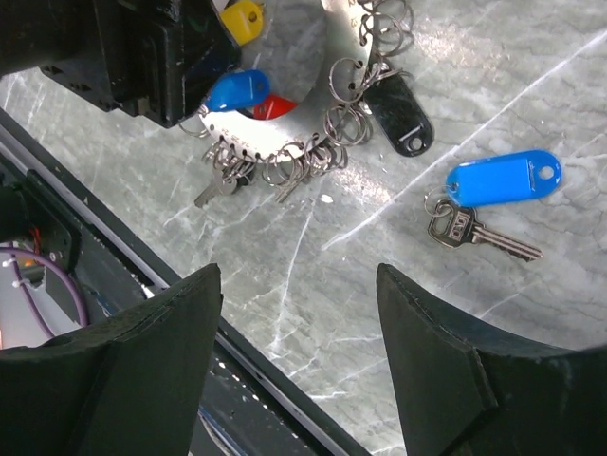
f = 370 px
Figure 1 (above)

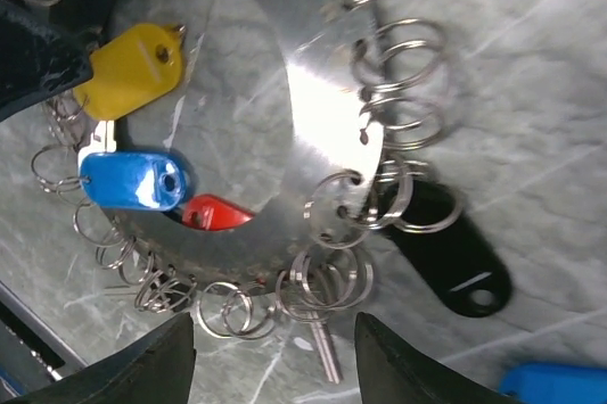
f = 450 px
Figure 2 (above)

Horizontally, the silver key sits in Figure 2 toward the left.
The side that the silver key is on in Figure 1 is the right.
